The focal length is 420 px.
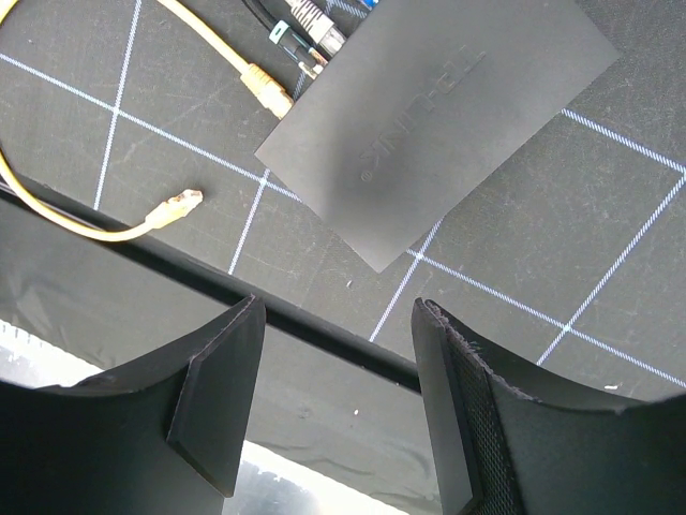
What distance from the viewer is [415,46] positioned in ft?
0.661

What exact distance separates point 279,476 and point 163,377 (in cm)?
31.5

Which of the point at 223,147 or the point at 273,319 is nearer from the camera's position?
the point at 223,147

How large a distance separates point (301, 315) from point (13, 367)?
10.28 inches

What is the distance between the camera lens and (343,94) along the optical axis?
0.704 ft

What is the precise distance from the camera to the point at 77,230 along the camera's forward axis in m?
0.296

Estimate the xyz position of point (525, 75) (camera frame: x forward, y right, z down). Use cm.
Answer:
(19.7, 8.6, -8.6)

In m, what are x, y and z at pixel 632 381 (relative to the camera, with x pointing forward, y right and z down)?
(0.269, 0.187, 0.080)

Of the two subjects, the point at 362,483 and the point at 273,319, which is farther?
the point at 362,483

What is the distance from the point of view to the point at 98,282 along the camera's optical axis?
30.9cm

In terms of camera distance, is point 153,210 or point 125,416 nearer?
point 125,416

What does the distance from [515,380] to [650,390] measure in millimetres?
263

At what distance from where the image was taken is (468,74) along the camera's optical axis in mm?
202

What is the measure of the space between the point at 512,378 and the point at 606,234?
0.672ft

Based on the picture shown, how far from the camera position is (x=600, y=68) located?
19.1 centimetres

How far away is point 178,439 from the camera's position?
0.243 ft

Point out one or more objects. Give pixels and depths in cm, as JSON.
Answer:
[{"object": "switch", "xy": [438, 117], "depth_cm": 21.0}, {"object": "metal collar", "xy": [330, 41], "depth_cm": 21.5}, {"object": "yellow plug", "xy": [265, 91], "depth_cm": 22.9}]

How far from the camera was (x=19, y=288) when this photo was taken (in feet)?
1.051
